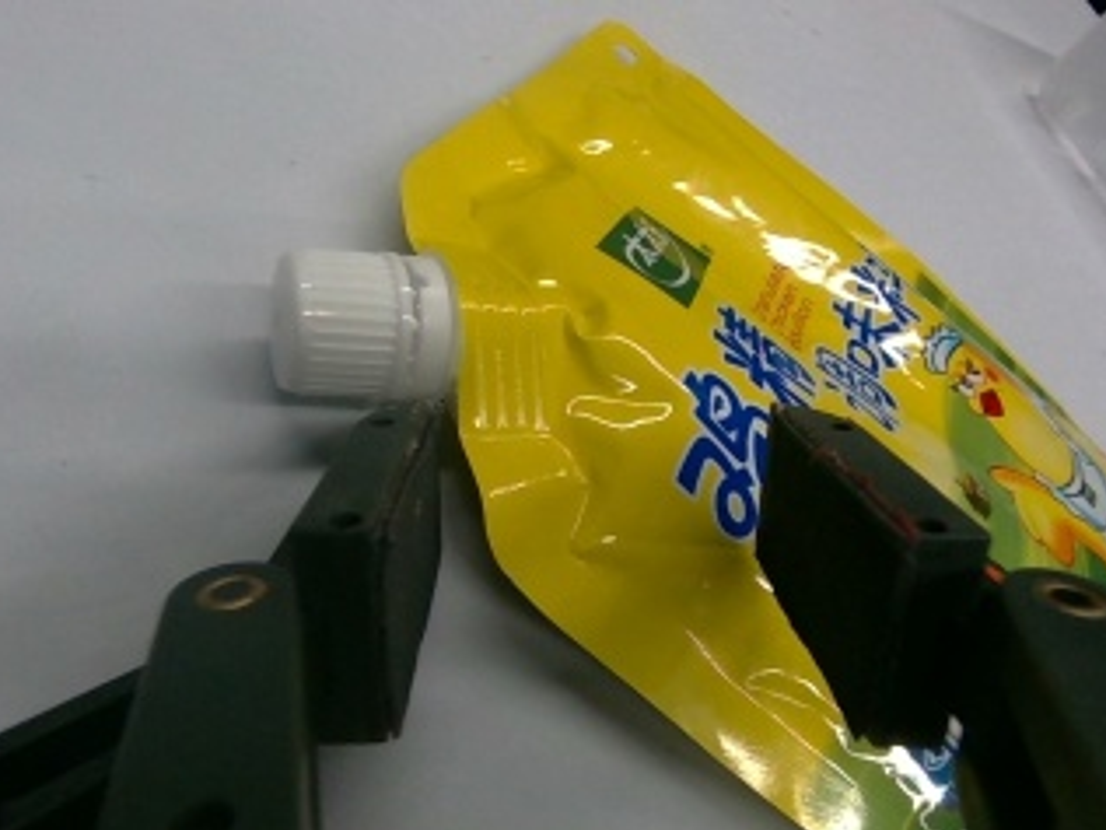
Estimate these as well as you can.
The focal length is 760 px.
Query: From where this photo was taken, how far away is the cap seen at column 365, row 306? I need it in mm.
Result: 99 millimetres
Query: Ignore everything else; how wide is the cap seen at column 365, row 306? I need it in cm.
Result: 2.4 centimetres
